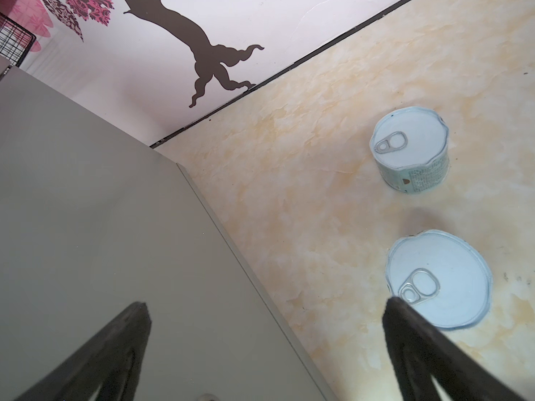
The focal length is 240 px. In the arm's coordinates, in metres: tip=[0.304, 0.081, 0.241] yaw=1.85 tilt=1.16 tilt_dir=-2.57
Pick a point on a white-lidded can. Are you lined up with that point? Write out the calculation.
White-lidded can: at (409, 144)
Spot straight below the gripper: (385, 334)
Error right in the picture ≈ 0.080 m
Error up in the picture ≈ 0.157 m
Picture right, in the arm's axes = (cos(yaw), sin(yaw)) = (cos(1.85), sin(1.85)) = (-0.276, 0.961)
Picture up, in the arm's axes = (-sin(yaw), cos(yaw)) = (-0.961, -0.276)
Move = error right × picture right + error up × picture up = 0.080 × (-0.276, 0.961) + 0.157 × (-0.961, -0.276) = (-0.173, 0.034) m
Target = tip + move = (0.304, 0.081) + (-0.173, 0.034) = (0.131, 0.115) m
Distance to move = √((-0.173)² + 0.034²) = 0.176 m
Lined up (within 0.02 m)? 0.176 ≥ 0.02, so no
